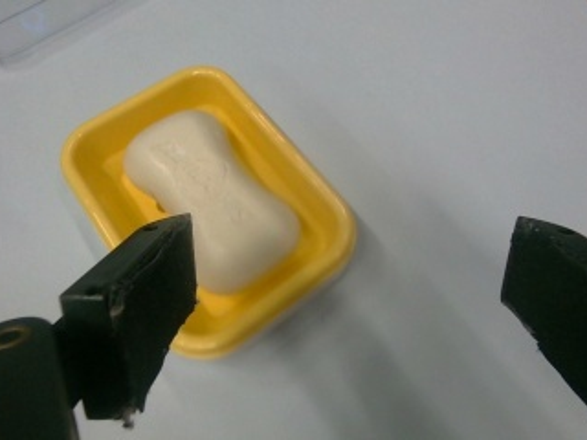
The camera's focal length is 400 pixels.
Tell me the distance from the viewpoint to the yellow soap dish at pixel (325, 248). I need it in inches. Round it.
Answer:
7 in.
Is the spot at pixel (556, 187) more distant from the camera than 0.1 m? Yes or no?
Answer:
Yes.
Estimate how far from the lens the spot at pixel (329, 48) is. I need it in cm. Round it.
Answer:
26 cm.
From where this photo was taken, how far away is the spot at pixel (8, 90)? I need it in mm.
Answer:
252 mm.
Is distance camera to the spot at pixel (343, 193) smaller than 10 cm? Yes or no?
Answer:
No.
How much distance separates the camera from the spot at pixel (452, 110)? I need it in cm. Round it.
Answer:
24 cm.
